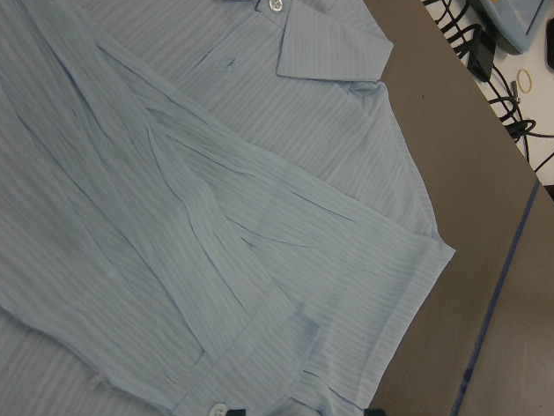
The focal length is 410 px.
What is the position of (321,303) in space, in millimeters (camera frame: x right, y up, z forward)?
(35, -74, 315)

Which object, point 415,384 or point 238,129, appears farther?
point 415,384

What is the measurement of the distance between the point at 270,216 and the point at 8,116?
168 millimetres

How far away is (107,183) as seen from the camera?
0.235 metres

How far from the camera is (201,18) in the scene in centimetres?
27.9

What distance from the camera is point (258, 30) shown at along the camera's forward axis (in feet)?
0.995

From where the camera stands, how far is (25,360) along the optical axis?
20.9cm

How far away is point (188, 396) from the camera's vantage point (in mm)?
251

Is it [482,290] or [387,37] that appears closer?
[387,37]

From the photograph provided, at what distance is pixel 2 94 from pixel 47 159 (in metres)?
0.038

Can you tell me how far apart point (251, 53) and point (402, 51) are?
0.171m

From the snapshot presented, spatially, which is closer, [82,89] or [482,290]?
[82,89]

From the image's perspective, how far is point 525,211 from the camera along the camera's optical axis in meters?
0.500

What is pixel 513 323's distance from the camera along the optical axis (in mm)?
467

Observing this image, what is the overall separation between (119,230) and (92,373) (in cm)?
8.0

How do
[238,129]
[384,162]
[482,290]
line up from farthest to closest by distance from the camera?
[482,290]
[384,162]
[238,129]

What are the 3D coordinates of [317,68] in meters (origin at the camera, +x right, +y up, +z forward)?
(0.033, 0.112, 0.330)

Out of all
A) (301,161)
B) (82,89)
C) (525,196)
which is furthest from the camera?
(525,196)

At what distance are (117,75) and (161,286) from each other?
0.129 m

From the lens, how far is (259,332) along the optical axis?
27.6 cm

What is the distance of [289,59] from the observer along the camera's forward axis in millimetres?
316

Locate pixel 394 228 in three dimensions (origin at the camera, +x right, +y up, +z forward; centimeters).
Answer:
(10.5, -1.9, 36.7)

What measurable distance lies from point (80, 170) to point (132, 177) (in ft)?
0.093
